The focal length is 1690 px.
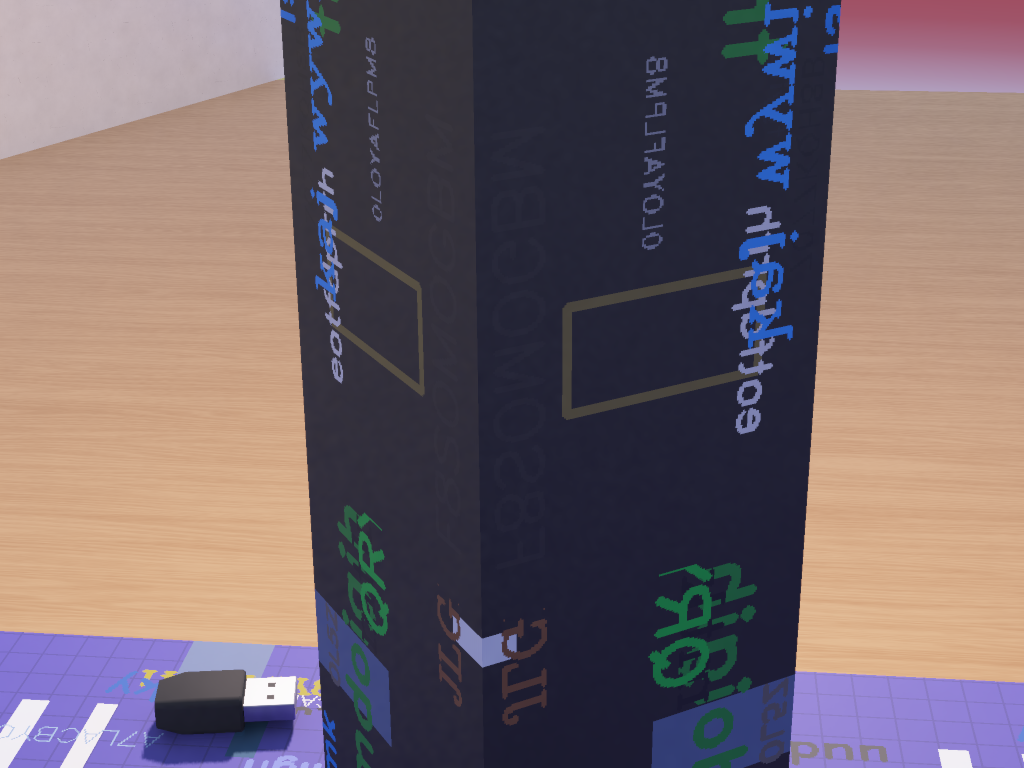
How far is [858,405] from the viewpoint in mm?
2673

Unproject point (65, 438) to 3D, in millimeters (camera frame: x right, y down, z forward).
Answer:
(-679, 83, 2577)

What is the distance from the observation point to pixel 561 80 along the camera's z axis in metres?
0.243

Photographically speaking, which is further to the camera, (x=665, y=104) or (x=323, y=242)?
(x=323, y=242)

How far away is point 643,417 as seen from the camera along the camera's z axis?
0.891 ft

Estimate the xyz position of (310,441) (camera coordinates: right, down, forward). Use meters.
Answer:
(-0.039, 0.011, 0.325)

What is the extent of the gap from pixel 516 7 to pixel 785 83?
0.050 metres

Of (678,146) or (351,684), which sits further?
(351,684)

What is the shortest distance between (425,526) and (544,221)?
0.061m

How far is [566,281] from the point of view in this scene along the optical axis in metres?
0.255

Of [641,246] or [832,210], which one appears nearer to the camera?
[641,246]

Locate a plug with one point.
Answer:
(222, 701)

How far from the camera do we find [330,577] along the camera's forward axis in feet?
1.082

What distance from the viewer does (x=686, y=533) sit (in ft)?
0.934

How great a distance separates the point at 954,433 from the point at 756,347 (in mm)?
2382

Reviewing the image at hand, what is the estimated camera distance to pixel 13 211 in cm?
366.7

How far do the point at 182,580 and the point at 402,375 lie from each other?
6.405 ft

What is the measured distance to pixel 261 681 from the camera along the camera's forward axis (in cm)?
40.2
